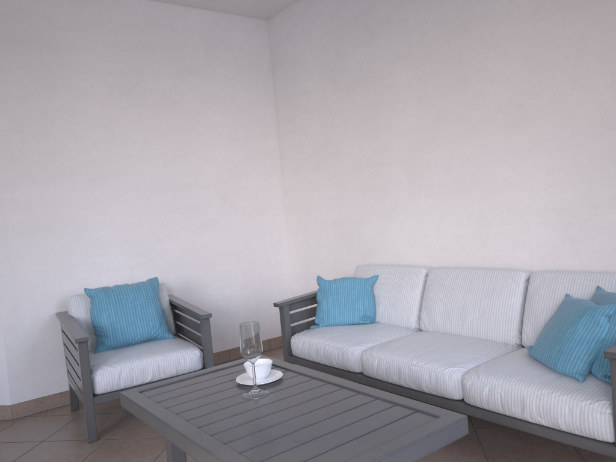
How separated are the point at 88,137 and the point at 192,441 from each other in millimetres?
2755

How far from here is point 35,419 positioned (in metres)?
3.44

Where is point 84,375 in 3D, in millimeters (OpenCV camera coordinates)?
(-1241, 804, 2963)

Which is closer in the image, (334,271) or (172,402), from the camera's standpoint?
(172,402)

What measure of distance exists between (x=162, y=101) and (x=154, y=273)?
4.36 feet

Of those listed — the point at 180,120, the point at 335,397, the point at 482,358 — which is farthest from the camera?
the point at 180,120

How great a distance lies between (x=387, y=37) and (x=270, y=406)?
8.74ft

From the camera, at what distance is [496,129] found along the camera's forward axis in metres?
3.04

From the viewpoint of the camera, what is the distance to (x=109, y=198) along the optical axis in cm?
387

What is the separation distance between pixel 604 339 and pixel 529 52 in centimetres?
157

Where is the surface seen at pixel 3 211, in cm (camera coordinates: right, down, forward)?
(-198, -13, 347)

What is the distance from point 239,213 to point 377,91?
1555 mm

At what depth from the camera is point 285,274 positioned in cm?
478

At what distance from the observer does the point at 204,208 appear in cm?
432

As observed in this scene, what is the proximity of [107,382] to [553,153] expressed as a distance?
2745 mm

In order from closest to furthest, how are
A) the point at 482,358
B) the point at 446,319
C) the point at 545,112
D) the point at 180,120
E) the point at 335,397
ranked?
1. the point at 335,397
2. the point at 482,358
3. the point at 545,112
4. the point at 446,319
5. the point at 180,120

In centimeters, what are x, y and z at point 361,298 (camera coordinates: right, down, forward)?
(35, 44, 351)

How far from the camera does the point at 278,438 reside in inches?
66.1

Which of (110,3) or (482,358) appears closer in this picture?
(482,358)

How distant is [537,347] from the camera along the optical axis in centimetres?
235

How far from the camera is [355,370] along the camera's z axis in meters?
2.99

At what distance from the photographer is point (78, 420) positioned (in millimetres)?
3354

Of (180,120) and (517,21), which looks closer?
(517,21)
